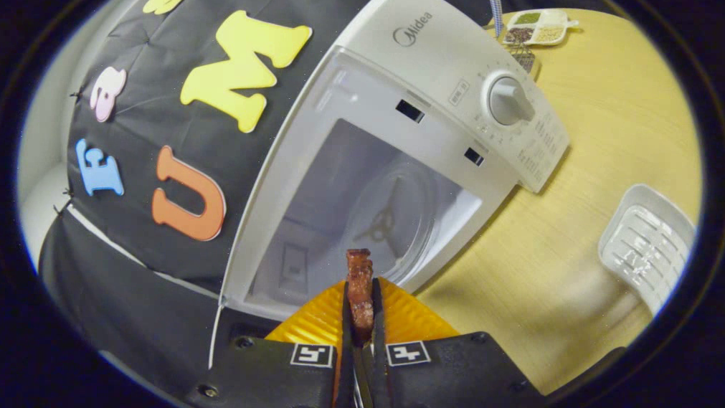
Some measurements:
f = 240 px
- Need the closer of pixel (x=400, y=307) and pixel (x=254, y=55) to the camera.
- pixel (x=400, y=307)
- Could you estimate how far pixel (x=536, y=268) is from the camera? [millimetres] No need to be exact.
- around 175 mm
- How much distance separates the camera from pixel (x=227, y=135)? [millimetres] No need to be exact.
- around 526 mm
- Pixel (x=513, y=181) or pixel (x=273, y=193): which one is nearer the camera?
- pixel (x=273, y=193)
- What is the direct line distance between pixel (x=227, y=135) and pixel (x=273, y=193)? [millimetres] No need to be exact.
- around 523 mm
